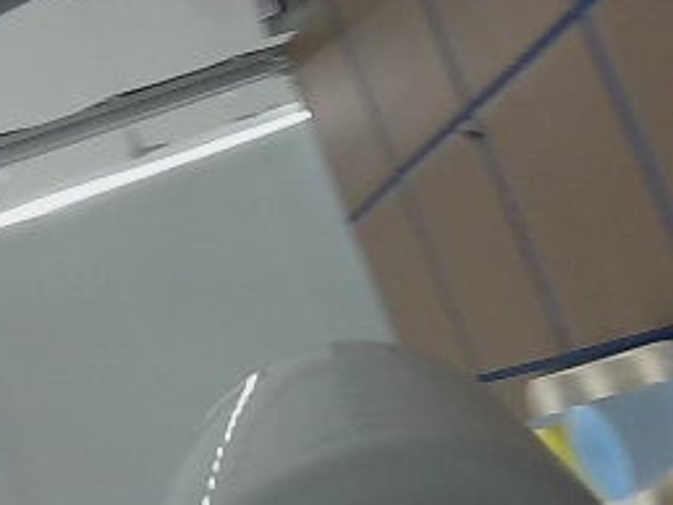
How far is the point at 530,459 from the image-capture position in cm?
14.3

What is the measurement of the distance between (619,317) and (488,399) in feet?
2.513

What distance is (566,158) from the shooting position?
900mm

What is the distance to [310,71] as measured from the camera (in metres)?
1.344

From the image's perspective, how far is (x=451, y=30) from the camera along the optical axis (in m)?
0.995

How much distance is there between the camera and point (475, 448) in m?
0.140

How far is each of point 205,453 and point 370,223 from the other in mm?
1164

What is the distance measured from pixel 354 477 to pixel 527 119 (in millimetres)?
820

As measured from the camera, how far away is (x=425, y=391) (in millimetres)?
162

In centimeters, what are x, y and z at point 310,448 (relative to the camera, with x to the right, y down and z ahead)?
(-0.3, 2.3, 14.1)

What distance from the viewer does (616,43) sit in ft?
2.600

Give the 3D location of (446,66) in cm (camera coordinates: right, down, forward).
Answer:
(9.3, -15.7, 102.4)

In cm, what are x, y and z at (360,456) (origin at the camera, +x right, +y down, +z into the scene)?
(0.3, 2.3, 13.7)

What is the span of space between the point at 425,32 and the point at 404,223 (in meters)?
0.256

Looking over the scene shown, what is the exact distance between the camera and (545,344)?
1.037 m

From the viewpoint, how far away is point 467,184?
3.501 feet
